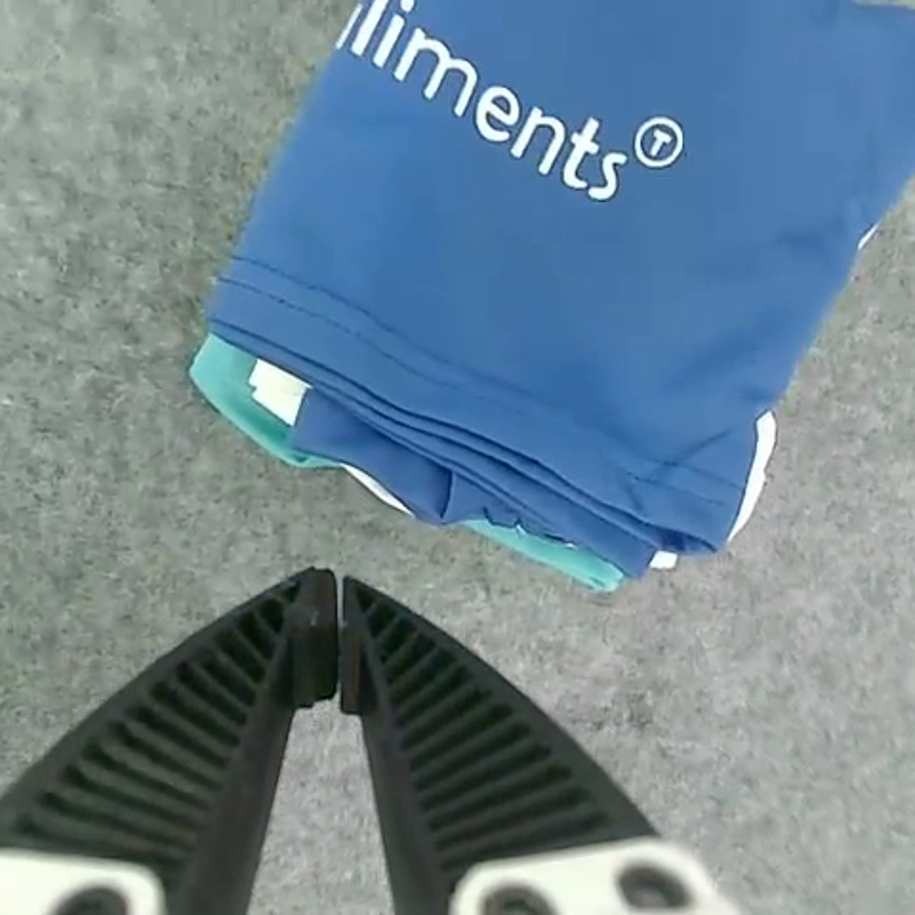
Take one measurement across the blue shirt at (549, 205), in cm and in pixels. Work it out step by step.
Actual span ≈ 14.5 cm
Edges: (313, 85), (812, 340)
Apparent span = √((812 - 313)² + (340 - 85)²) = 560 px
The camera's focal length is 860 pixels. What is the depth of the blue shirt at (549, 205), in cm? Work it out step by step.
Depth = focal length × actual span / apparent span = 860 × 14.5 / 560 = 22.3 cm
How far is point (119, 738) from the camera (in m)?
0.092
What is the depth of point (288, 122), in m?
0.254
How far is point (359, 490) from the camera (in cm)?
28.2
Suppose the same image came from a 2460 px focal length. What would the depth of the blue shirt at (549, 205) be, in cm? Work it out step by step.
Depth = focal length × actual span / apparent span = 2460 × 14.5 / 560 = 63.7 cm
